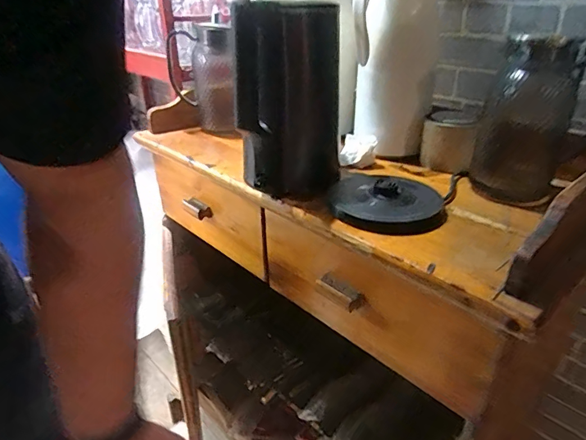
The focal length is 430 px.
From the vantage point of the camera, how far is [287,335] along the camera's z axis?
0.941m

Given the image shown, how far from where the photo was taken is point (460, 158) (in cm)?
67.5

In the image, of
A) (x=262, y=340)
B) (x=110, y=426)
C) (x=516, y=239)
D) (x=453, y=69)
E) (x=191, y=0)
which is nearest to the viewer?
(x=110, y=426)

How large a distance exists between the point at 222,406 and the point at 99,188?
80.6cm

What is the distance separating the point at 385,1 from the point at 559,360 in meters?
0.712

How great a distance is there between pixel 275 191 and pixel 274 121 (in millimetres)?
92

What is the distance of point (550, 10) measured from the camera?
0.626 m

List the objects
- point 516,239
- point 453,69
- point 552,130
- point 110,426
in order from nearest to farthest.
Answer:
point 110,426 < point 516,239 < point 552,130 < point 453,69

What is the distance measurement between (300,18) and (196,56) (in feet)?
1.277

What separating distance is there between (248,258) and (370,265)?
0.278 m

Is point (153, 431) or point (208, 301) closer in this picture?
point (153, 431)

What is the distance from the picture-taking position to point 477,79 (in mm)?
722

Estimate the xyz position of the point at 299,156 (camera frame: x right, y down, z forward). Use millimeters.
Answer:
(9, -87, 586)

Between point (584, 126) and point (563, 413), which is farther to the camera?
point (563, 413)

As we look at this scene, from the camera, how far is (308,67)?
555mm

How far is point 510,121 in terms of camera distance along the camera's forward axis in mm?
615

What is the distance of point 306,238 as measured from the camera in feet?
1.962

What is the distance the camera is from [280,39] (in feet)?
1.681

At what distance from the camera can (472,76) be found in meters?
0.729

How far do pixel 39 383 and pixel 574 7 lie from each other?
0.890m

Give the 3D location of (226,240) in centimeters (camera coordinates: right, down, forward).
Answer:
(-11.8, 3.7, 77.7)

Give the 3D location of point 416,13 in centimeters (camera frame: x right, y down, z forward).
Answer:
(20.3, -33.9, 69.7)

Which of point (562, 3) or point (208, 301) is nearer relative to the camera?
point (562, 3)
